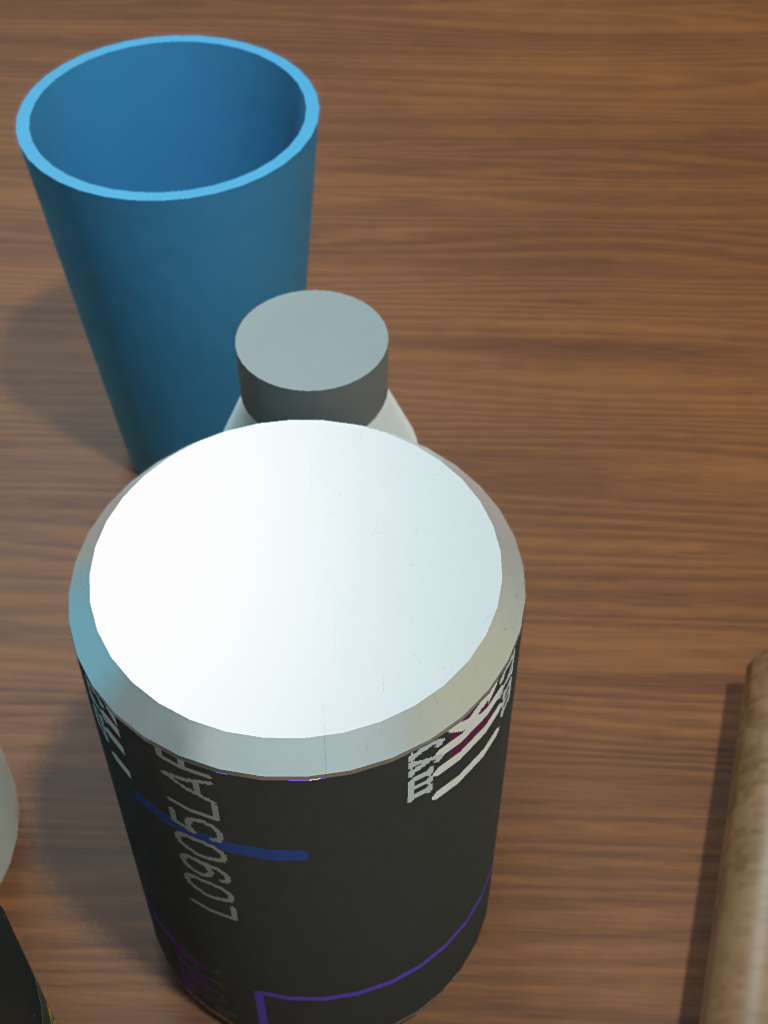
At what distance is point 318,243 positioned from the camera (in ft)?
1.494

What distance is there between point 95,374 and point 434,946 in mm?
219

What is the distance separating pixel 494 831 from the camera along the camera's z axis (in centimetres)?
26.0

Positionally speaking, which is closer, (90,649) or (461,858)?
(90,649)

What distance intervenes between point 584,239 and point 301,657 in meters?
0.286

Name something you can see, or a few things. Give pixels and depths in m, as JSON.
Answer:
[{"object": "can", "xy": [305, 712], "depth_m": 0.200}]

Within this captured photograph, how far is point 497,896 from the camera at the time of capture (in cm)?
29.9

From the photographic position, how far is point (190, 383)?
340 millimetres

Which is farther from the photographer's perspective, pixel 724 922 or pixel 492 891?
pixel 492 891

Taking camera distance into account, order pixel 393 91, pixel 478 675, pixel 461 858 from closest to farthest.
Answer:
pixel 478 675 < pixel 461 858 < pixel 393 91

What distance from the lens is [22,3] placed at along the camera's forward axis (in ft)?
1.850

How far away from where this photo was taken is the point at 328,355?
264mm

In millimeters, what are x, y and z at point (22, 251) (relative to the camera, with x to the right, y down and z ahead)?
(-120, -86, 452)

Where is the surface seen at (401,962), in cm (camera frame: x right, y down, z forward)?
(0.3, 8.4, 25.5)

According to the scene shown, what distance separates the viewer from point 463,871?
24.7cm

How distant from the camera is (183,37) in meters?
0.339

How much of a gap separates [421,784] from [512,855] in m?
0.104

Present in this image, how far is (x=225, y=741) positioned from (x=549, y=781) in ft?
0.453
